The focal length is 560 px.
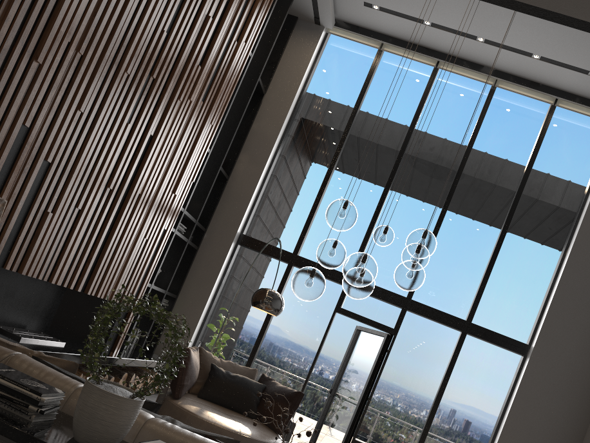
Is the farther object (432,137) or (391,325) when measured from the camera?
(432,137)

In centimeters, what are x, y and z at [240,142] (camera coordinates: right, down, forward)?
(-78, -111, 837)

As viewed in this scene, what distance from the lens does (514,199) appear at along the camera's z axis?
7851mm

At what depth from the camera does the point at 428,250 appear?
402cm

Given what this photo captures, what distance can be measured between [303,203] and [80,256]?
3920mm

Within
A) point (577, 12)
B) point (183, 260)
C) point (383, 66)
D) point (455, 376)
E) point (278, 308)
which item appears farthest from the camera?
point (383, 66)

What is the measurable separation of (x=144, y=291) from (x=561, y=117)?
616 centimetres

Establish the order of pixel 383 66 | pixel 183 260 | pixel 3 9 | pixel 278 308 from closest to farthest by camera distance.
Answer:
pixel 3 9, pixel 278 308, pixel 183 260, pixel 383 66

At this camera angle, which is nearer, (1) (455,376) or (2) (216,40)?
(2) (216,40)

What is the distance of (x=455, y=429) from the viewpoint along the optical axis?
720 cm

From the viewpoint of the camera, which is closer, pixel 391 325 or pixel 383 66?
pixel 391 325

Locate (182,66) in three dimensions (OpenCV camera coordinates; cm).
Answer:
(-107, -145, 567)

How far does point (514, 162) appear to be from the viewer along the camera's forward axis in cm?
810

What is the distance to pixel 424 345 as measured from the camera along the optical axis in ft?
24.8

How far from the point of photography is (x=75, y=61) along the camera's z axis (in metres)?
4.20

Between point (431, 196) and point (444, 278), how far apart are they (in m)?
1.18

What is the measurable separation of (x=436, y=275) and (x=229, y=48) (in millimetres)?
3949

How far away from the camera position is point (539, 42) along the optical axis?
24.4ft

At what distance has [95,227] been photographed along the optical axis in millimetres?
5083

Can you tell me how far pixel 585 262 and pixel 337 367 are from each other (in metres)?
18.2

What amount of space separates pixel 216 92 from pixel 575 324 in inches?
208

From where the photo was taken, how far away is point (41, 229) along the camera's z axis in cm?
435

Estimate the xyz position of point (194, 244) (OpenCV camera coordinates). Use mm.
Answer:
(-1417, 324, 8042)
